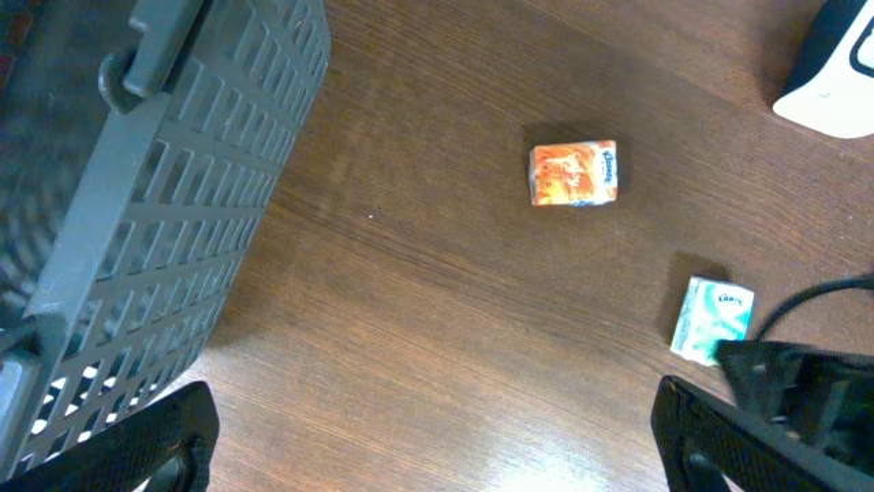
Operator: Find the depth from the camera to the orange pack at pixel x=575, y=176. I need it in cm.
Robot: Around 39.6 centimetres.
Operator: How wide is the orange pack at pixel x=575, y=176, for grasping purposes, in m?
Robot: About 0.077 metres, judging by the image.
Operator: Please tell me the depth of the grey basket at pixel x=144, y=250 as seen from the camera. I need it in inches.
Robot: It's 8.3 inches away.
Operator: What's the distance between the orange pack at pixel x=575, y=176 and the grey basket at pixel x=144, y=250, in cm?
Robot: Straight line: 32.8 centimetres.
